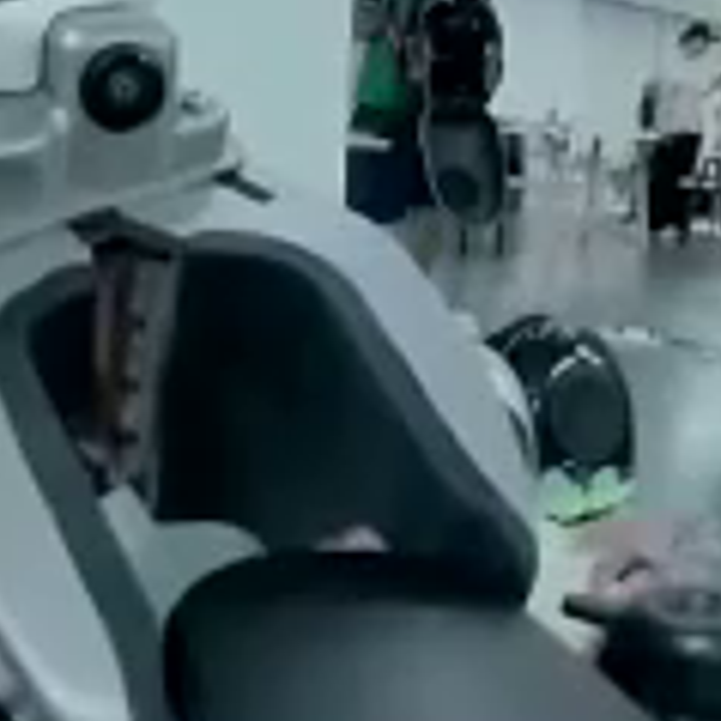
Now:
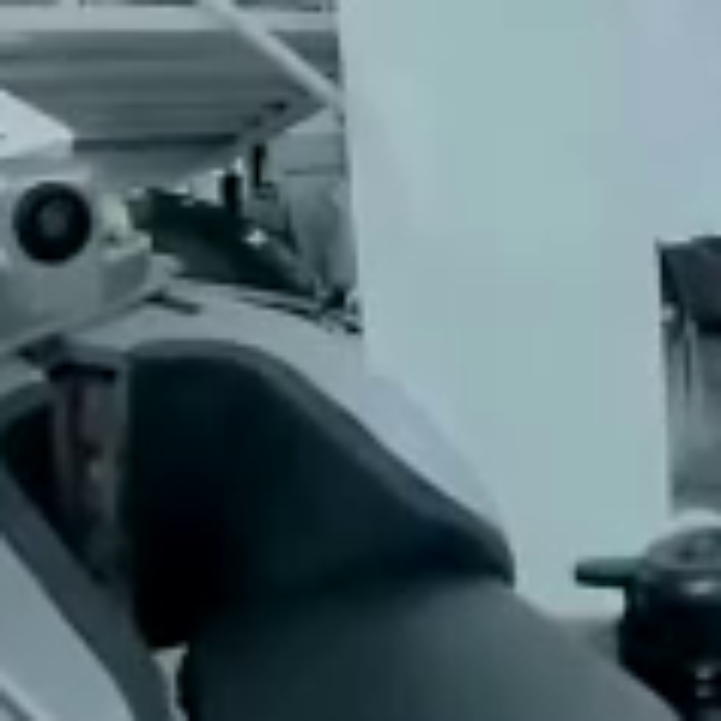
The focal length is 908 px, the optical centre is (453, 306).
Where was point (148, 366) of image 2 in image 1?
moved
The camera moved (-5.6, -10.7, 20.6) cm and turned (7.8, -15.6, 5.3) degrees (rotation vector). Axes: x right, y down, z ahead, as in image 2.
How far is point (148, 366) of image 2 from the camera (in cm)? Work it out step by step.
In image 1: it moved, so can't triangulate
Estimated depth ≈ 18.6 cm
